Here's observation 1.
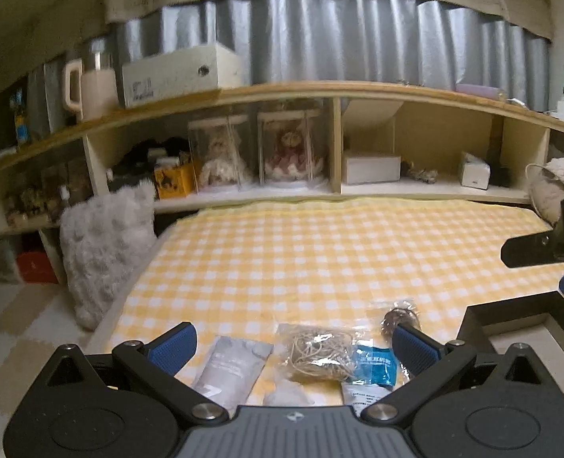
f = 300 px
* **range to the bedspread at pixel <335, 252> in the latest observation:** 550 millimetres
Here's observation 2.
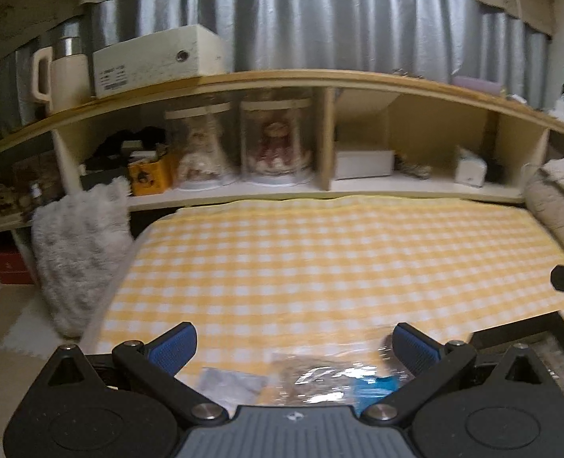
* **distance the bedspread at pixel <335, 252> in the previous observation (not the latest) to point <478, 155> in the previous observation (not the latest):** 794 millimetres
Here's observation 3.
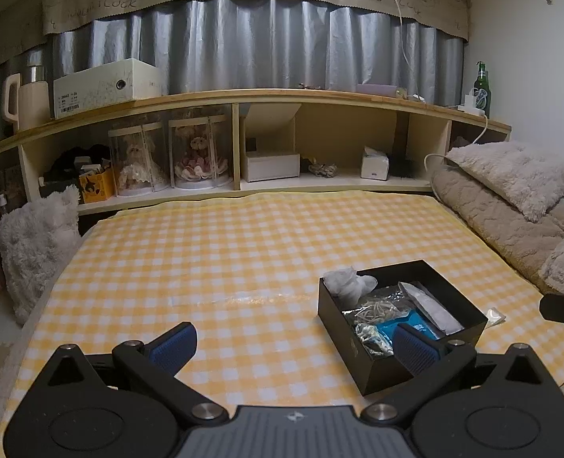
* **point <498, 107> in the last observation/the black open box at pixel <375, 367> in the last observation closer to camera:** the black open box at pixel <375, 367> in the last observation
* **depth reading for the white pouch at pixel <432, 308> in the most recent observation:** 374 millimetres
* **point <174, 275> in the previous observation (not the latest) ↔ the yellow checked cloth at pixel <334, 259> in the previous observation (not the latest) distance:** 278 millimetres
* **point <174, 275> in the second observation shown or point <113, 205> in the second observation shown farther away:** point <113, 205> in the second observation shown
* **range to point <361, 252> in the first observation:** 547 millimetres
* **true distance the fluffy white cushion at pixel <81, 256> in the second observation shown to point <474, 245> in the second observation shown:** 887 millimetres
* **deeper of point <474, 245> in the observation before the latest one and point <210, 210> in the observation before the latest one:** point <210, 210> in the observation before the latest one
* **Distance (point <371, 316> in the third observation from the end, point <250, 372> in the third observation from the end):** 194 millimetres
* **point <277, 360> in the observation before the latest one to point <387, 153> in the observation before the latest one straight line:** 623 millimetres
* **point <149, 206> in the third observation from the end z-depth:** 708 millimetres
